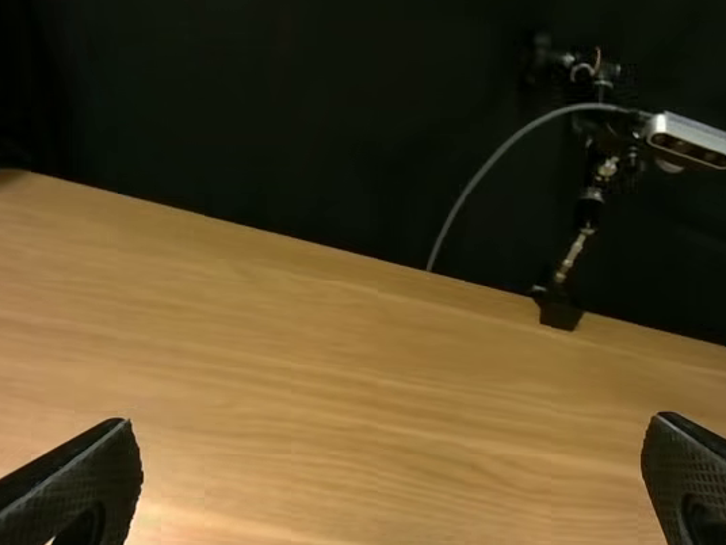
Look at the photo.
Along the camera's viewing axis, the spot at pixel 466,301 is 623 mm out.
The distance between the lens and the spot at pixel 217,461 is 397 mm.
Of the spot at pixel 146,537 and the spot at pixel 515,297, the camera is closer to the spot at pixel 146,537.
Out of the spot at pixel 127,69 and the spot at pixel 532,514, closest to the camera is the spot at pixel 532,514.
Going straight from the spot at pixel 127,69 to the spot at pixel 466,301 covers 495 mm.
